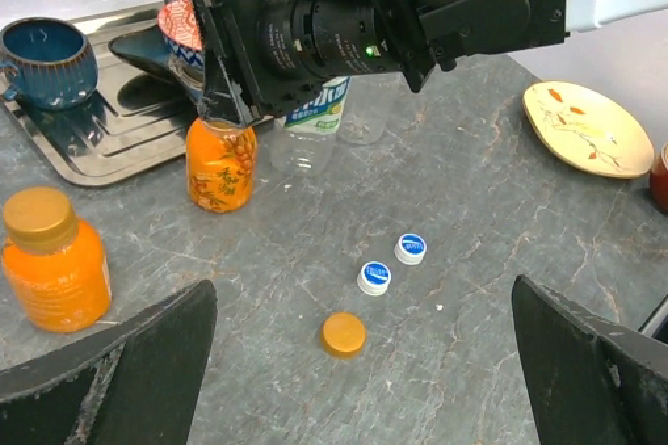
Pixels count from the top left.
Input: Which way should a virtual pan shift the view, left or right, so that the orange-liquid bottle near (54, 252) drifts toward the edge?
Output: Right
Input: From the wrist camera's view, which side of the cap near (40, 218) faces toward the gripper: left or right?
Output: Right
